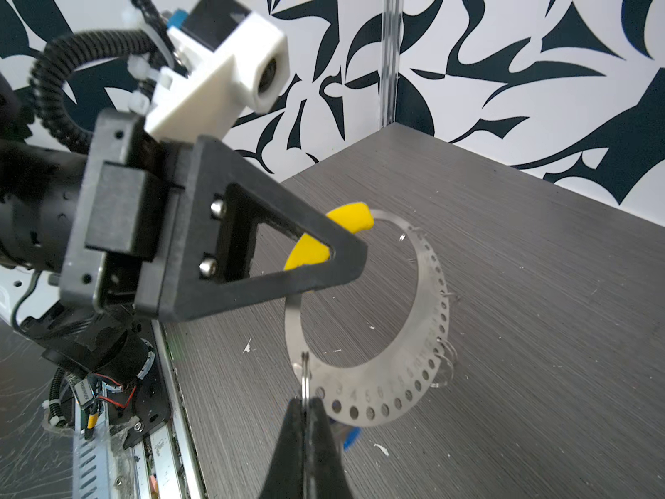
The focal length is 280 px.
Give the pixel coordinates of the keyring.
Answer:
(421, 379)

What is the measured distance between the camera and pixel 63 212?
4.13 inches

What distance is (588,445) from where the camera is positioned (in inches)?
11.74

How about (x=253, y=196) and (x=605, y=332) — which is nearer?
(x=253, y=196)

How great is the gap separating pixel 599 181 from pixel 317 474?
68.4 cm

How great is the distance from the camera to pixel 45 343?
25.5 centimetres

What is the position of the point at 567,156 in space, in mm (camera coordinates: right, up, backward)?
(425, 158, -562)

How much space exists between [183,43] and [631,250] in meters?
0.604

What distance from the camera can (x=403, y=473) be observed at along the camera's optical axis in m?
0.288

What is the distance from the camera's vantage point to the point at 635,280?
41.9 cm

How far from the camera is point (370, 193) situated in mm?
604

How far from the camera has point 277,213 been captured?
0.114 m

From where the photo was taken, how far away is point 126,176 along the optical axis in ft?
0.287

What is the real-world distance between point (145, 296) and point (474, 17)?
734 mm

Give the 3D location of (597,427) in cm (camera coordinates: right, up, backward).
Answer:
(26.2, -16.6, -30.8)

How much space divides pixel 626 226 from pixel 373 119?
58.4 centimetres

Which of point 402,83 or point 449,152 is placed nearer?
point 449,152

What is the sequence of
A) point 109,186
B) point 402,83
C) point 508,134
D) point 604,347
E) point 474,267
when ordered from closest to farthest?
1. point 109,186
2. point 604,347
3. point 474,267
4. point 508,134
5. point 402,83

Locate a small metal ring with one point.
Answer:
(446, 350)
